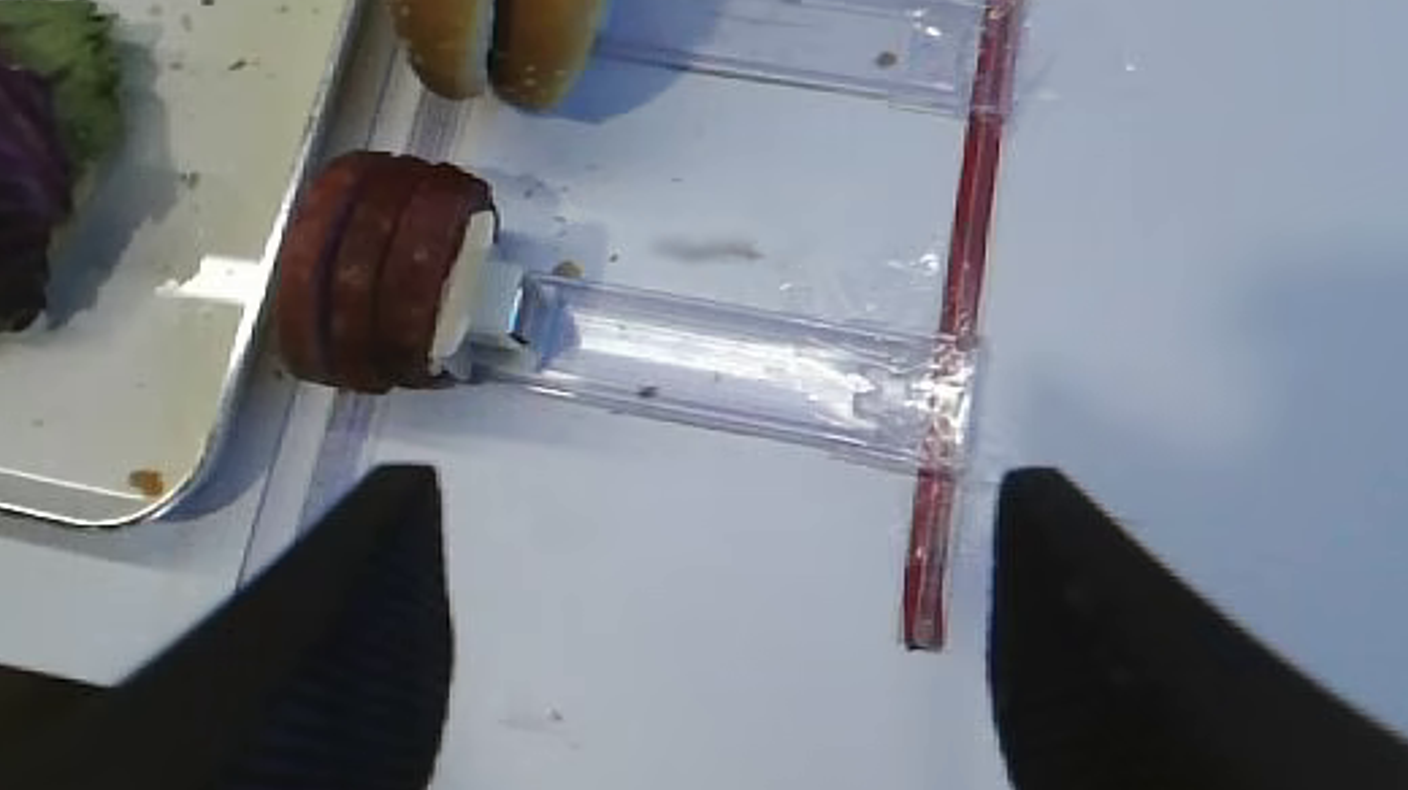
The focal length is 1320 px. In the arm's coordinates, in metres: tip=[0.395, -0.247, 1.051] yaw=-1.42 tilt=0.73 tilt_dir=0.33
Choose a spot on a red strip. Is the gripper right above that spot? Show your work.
Red strip: at (995, 82)
Going straight down, the gripper lands at: (853, 634)
Offset right in the image ~ 0.047 m
Offset up in the image ~ 0.159 m
Image right, in the arm's axes = (cos(yaw), sin(yaw)) = (cos(-1.42), sin(-1.42)) = (0.150, -0.989)
Image up, in the arm's axes = (-sin(yaw), cos(yaw)) = (0.989, 0.150)
Move = offset right * image right + offset up * image up = 0.047 * (0.150, -0.989) + 0.159 * (0.989, 0.150) = (0.164, -0.023) m
New position = tip + move = (0.395, -0.247) + (0.164, -0.023) = (0.559, -0.270) m
Length of the move = sqrt(0.164**2 + (-0.023)**2) = 0.166 m
Lined up (within 0.02 m)? 0.166 >= 0.02, so no
